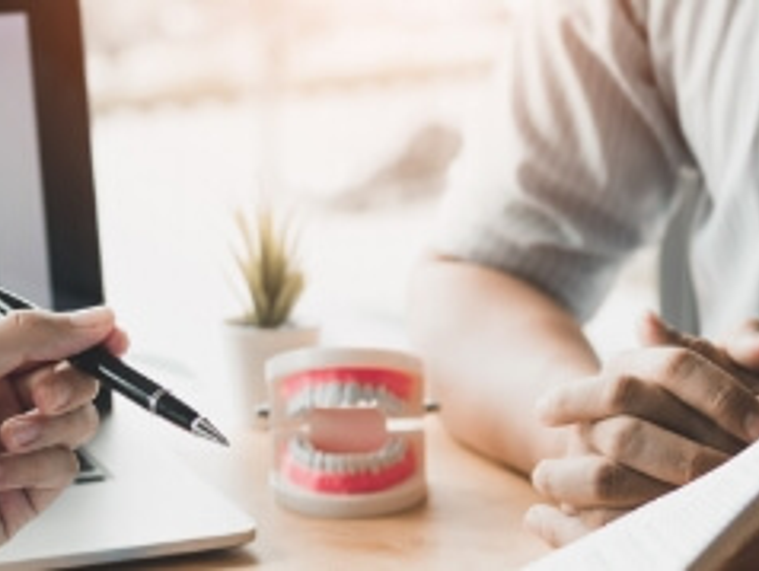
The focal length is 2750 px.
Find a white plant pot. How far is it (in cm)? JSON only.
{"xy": [253, 365], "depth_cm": 136.9}
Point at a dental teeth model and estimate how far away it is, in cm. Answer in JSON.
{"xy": [346, 432], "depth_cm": 124.0}
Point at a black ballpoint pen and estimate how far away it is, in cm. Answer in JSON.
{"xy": [119, 374], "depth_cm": 111.4}
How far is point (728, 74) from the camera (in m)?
1.403
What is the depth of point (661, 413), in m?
1.183
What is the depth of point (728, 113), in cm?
140.7
